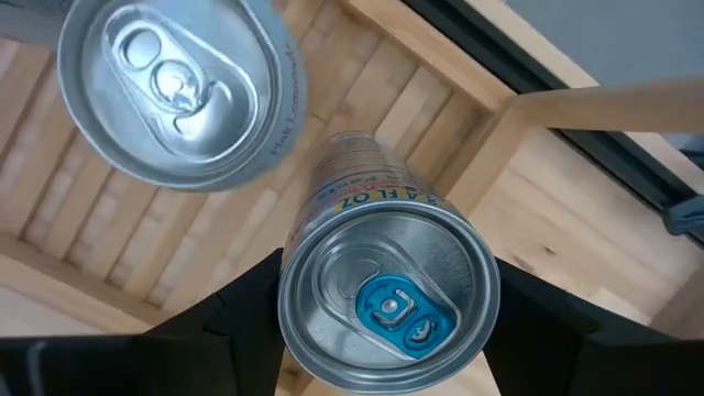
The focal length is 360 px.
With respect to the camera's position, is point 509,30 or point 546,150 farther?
point 546,150

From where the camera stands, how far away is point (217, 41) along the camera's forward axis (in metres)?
0.088

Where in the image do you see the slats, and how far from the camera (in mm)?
(131, 238), 224 mm

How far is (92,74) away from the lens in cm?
9.3

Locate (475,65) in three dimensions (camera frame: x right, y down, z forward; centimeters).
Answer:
(7.3, -7.8, 20.6)

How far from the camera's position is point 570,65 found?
217mm

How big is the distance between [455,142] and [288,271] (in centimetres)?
17.4

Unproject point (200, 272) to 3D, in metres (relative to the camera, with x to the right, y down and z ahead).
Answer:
(-0.096, 0.047, 0.233)

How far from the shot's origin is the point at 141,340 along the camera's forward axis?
0.040 m

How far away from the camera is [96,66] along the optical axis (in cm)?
9.2

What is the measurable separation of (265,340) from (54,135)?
0.701 feet

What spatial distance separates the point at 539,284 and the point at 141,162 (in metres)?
0.105

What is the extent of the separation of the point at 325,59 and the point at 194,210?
12.2 cm

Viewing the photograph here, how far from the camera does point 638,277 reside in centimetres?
26.6

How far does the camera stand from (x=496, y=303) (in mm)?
83

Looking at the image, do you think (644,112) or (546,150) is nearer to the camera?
(644,112)

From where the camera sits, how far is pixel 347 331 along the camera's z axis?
0.279 feet

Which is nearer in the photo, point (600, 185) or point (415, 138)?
point (415, 138)
